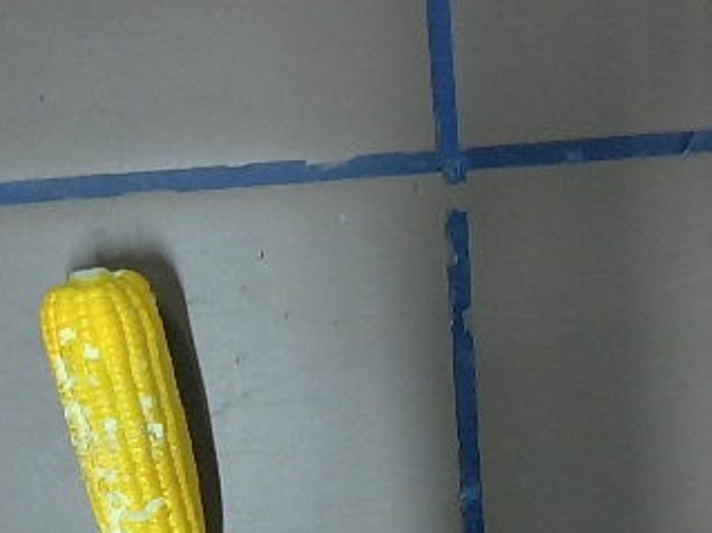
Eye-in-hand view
how far the surface at column 460, row 386 from the surface at column 626, row 50
Report lengths in centimetres. Reply in plain English. Answer: Close to 16.2 cm.
The surface at column 460, row 386 is how far from the camera? Report lengths in centimetres. Reply in plain English. Answer: Its depth is about 46.8 cm.
Estimate the distance that separates the surface at column 467, row 311 and the surface at column 148, row 471. Report lengths in centimetres. Reply in plain English. Answer: 15.6 cm or so.
Under 20 cm from the camera, the surface at column 456, row 333? Yes or no? Answer: No
How long would a straight line from the surface at column 525, row 507 to the surface at column 456, row 333 be? Report lengths in centimetres. Reply in plain English. Answer: approx 9.0 cm
Depth of the surface at column 148, row 471 from the viewer? Report lengths in centimetres. Reply in plain English. Answer: Depth: 42.7 cm.
What's the camera depth reading for the surface at column 626, row 50? Report lengths in centimetres. Reply in plain English. Answer: About 44.7 cm.
Estimate depth: the surface at column 525, row 507. Report lengths in centimetres. Reply in plain English. Answer: Close to 47.7 cm.
